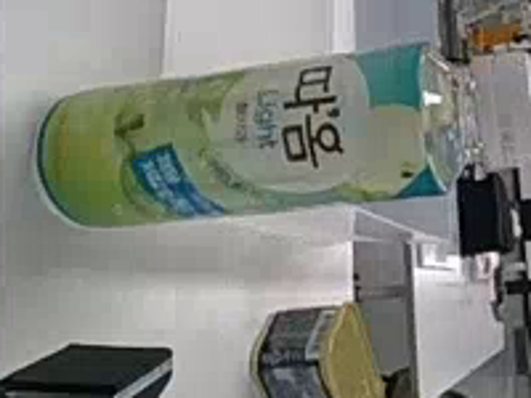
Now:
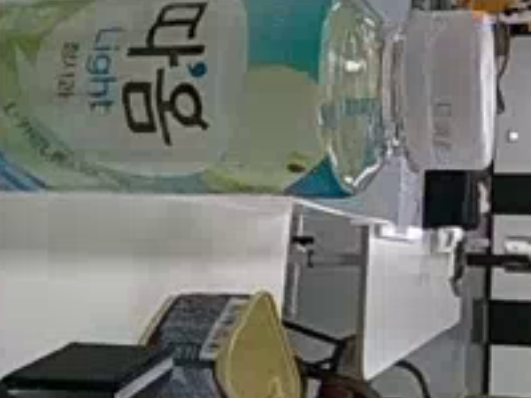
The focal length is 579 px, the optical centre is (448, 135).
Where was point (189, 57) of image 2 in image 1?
[327, 104]
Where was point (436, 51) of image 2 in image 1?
[498, 83]
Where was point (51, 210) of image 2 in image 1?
[187, 242]
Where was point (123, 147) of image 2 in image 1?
[283, 173]
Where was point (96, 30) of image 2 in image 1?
[258, 93]
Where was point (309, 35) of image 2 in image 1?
[410, 81]
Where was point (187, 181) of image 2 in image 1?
[327, 194]
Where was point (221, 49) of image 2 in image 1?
[349, 96]
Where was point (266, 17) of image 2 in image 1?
[377, 71]
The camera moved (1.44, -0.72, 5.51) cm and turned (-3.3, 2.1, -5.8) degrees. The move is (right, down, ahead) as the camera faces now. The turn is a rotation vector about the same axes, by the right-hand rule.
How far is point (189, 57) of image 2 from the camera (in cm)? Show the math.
In image 1: (327, 104)
Lens distortion: small
Corrected for the turn = (327, 104) rotated by (3.3, -2.1, 5.8) degrees = (310, 57)
Shift in x = 310 - 189 = 121 px
Pixels from centre = 310 - 448 = -138 px
Depth = (focal length * move right - pixels from centre * move ahead) / shift = (579 * 1.44 - (-138) * 5.51) / 121 = (833.76 - (-760.38)) / 121 = 1594.14 / 121 = 13.2 cm
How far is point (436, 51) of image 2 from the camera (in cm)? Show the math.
In image 1: (498, 83)
Lens distortion: small
Corrected for the turn = (498, 83) rotated by (3.3, -2.1, 5.8) degrees = (484, 54)
Shift in x = 484 - 436 = 48 px
Pixels from centre = 484 - 448 = 36 px
Depth = (focal length * move right - pixels from centre * move ahead) / shift = (579 * 1.44 - 36 * 5.51) / 48 = (833.76 - 198.36) / 48 = 635.4 / 48 = 13.2 cm
